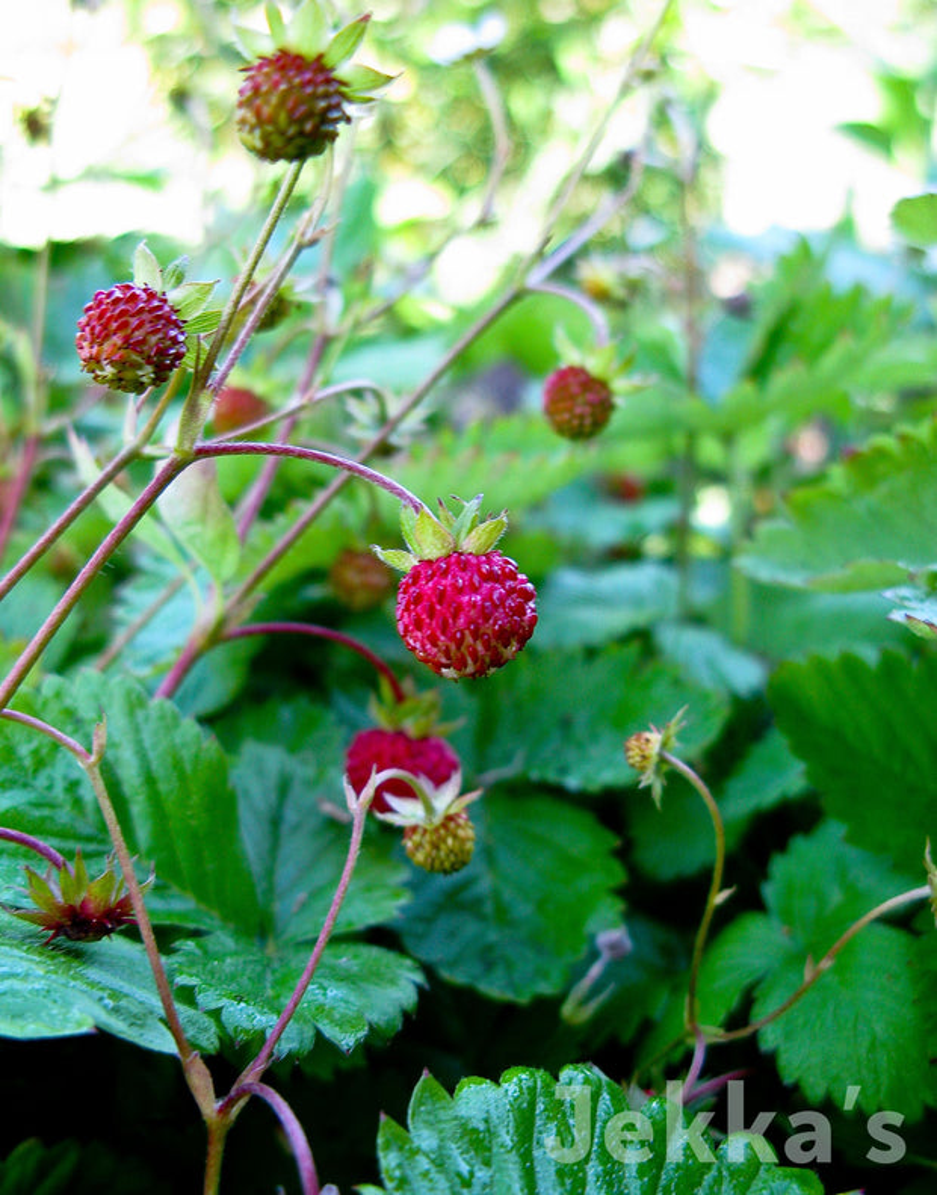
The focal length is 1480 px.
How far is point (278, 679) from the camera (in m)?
0.20
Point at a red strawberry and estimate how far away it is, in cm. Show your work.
Pixel: (460, 592)
Opposite edges: (423, 508), (487, 674)
Apparent span = √((487 − 423)² + (674 − 508)²) = 178 px
True span ≈ 1.5 cm
Depth = focal length × true span ÷ apparent span = 1480 × 1.5 ÷ 178 = 12.5 cm
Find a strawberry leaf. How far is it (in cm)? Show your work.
Pixel: (271, 979)
Opposite edges: (174, 976), (413, 1000)
Apparent span = √((413 − 174)² + (1000 − 976)²) = 240 px
True span ≈ 2.2 cm
Depth = focal length × true span ÷ apparent span = 1480 × 2.2 ÷ 240 = 13.6 cm
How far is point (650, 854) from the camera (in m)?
0.18
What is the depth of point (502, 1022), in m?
0.17
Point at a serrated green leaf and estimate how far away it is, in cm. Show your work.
Pixel: (584, 725)
Opposite edges: (481, 722), (726, 701)
Apparent span = √((726 − 481)² + (722 − 701)²) = 246 px
True span ≈ 3.1 cm
Depth = focal length × true span ÷ apparent span = 1480 × 3.1 ÷ 246 = 18.7 cm
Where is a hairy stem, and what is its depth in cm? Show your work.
Pixel: (712, 887)
Opposite edges: (697, 1041), (700, 778)
Apparent span = √((700 − 697)² + (1041 − 778)²) = 263 px
True span ≈ 2.5 cm
Depth = focal length × true span ÷ apparent span = 1480 × 2.5 ÷ 263 = 14.1 cm
